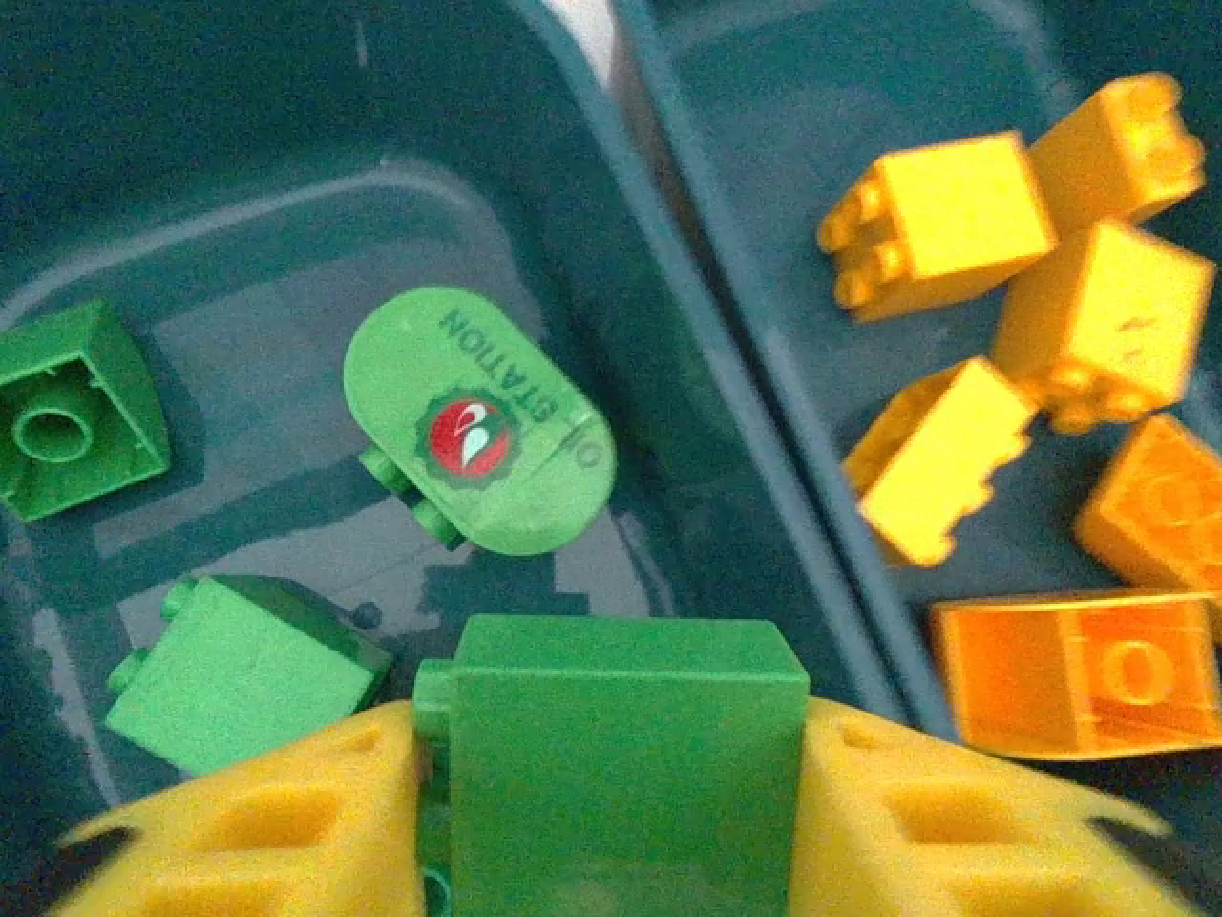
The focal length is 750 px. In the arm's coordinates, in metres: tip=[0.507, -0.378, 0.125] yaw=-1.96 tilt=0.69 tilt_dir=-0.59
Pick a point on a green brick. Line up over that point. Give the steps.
Green brick: at (625, 753)
Spot straight below the gripper: (606, 744)
Gap right in the image: about -0.001 m
Gap up in the image: about 0.002 m
Image right, in the arm's axes = (cos(yaw), sin(yaw)) = (cos(-1.96), sin(-1.96)) = (-0.379, -0.925)
Image up, in the arm's axes = (-sin(yaw), cos(yaw)) = (0.925, -0.379)
Move = gap right * image right + gap up * image up = -0.001 * (-0.379, -0.925) + 0.002 * (0.925, -0.379) = (0.002, 0.000) m
New position = tip + move = (0.507, -0.378) + (0.002, 0.000) = (0.509, -0.378) m
Length of the move = sqrt(0.002^2 + 0.000^2) = 0.002 m
Lined up before moving (within 0.02 m)? 0.002 < 0.02, so yes
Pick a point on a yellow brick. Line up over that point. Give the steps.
Yellow brick: at (940, 220)
Spot straight below the gripper: (606, 744)
Gap right in the image: about 0.090 m
Gap up in the image: about 0.108 m
Image right, in the arm's axes = (cos(yaw), sin(yaw)) = (cos(-1.96), sin(-1.96)) = (-0.379, -0.925)
Image up, in the arm's axes = (-sin(yaw), cos(yaw)) = (0.925, -0.379)
Move = gap right * image right + gap up * image up = 0.090 * (-0.379, -0.925) + 0.108 * (0.925, -0.379) = (0.066, -0.124) m
New position = tip + move = (0.507, -0.378) + (0.066, -0.124) = (0.573, -0.502) m
Length of the move = sqrt(0.066^2 + (-0.124)^2) = 0.140 m
Lined up before moving (within 0.02 m)? 0.140 >= 0.02, so no
